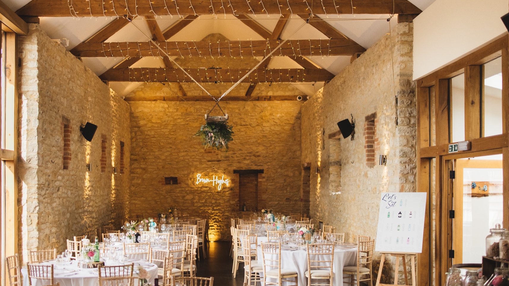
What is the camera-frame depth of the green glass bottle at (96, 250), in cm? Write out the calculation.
Edge pixels: (97, 242), (96, 262)
Actual span across the line of sight ≈ 24.9 cm
Span in pixels = √((97 - 96)² + (262 - 242)²) = 20 px
Focal length ≈ 460 px
Depth = focal length · actual span / span in pixels = 460 · 24.9 / 20 = 572.7 cm
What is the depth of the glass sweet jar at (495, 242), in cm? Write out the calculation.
Edge pixels: (498, 223), (490, 257)
Actual span across the line of sight ≈ 29.3 cm
Span in pixels = √((498 - 490)² + (257 - 223)²) = 35 px
Depth = focal length · actual span / span in pixels = 460 · 29.3 / 35 = 385.1 cm
